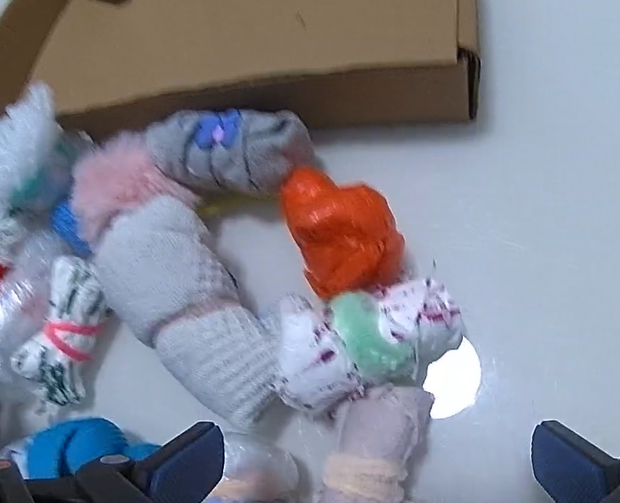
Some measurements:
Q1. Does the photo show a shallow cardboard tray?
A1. Yep

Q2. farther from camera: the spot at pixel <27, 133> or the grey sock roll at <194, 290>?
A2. The spot at pixel <27, 133>

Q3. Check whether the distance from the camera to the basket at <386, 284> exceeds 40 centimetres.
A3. I don't see the basket anywhere in the frame.

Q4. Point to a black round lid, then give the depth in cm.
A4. I don't see a black round lid.

